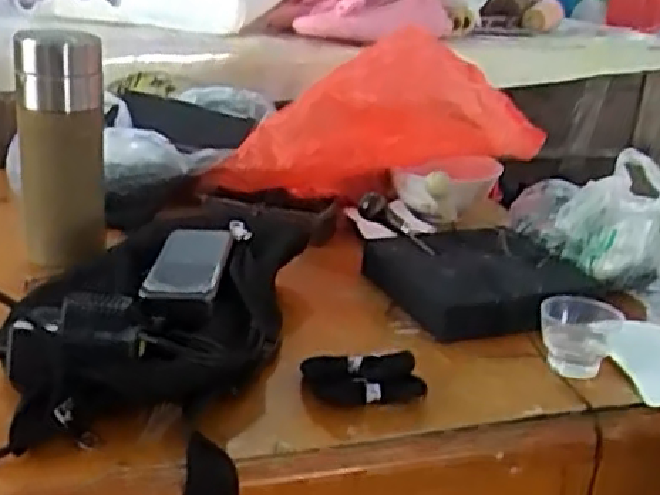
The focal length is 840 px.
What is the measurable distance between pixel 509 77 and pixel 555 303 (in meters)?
0.609

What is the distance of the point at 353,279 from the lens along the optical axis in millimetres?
705

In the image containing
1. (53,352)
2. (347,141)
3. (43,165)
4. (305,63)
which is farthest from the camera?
(305,63)

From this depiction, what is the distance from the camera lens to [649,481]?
58.5 centimetres

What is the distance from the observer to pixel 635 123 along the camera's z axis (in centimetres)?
124.0

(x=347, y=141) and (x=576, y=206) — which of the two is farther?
(x=347, y=141)

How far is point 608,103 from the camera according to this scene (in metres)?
1.204

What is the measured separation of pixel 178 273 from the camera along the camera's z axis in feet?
2.034

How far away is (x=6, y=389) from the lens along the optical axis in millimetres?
519

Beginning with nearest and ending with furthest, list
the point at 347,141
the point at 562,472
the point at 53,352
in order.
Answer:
1. the point at 53,352
2. the point at 562,472
3. the point at 347,141

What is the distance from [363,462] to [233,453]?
77 mm

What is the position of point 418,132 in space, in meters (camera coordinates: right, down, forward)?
(0.082, -0.106, 0.778)

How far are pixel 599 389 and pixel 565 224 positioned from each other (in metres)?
0.175

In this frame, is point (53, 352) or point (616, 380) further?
point (616, 380)

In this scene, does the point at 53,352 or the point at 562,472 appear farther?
the point at 562,472

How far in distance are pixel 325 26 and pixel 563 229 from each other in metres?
0.504

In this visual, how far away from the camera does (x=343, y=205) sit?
0.847 metres

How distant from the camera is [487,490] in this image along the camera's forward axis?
534 mm

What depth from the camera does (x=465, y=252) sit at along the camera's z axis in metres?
0.728

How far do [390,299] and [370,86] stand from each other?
0.221m

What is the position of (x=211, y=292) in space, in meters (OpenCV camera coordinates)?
(-0.080, 0.030, 0.564)

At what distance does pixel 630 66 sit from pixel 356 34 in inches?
19.46

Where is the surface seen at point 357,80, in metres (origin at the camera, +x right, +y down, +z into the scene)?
(0.025, -0.153, 0.765)
